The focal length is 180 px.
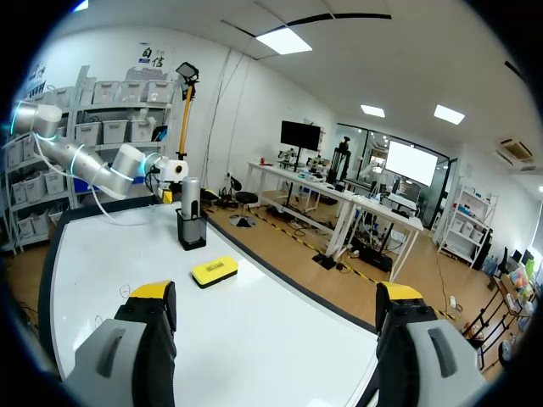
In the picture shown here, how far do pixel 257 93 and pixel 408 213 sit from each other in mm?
3038

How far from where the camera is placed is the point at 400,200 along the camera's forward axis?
159.7 cm

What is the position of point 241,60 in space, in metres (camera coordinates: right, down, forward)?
(-0.585, -2.487, 2.226)

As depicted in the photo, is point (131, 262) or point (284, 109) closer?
point (131, 262)

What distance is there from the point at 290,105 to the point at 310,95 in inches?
34.54

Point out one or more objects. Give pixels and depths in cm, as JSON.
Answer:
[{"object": "eraser", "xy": [214, 271], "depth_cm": 36.3}]

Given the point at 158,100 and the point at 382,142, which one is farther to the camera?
the point at 382,142

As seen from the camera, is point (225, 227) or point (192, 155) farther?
point (192, 155)

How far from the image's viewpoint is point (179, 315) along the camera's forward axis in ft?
0.842

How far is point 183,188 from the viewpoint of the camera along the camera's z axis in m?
0.414

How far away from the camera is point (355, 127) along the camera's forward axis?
505.5 centimetres

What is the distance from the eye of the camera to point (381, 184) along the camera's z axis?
2.451 meters

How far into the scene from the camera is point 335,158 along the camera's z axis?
3.996 meters

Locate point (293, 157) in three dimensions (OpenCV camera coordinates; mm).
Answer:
(319, -939, 3237)

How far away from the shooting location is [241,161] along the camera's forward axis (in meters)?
3.109

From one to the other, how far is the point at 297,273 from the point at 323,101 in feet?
15.055

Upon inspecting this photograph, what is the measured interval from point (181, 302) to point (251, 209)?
264.5 centimetres

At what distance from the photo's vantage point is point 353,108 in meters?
4.035
